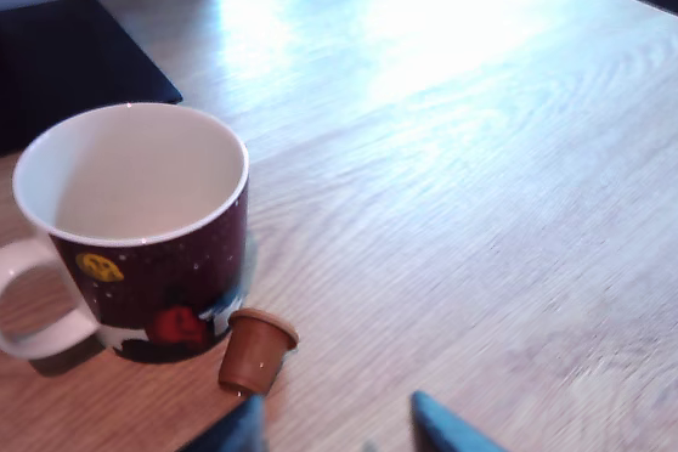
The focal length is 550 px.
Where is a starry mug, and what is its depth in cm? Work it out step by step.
Pixel: (131, 190)
Opposite edges: (104, 342), (114, 106)
Size in the image = sqrt((114 - 104)^2 + (342 - 106)^2) = 236 px
Actual size ≈ 9.6 cm
Depth = focal length * actual size / size in the image = 550 * 9.6 / 236 = 22.4 cm
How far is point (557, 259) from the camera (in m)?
0.28
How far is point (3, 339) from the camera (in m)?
0.20
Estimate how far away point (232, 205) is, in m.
0.19
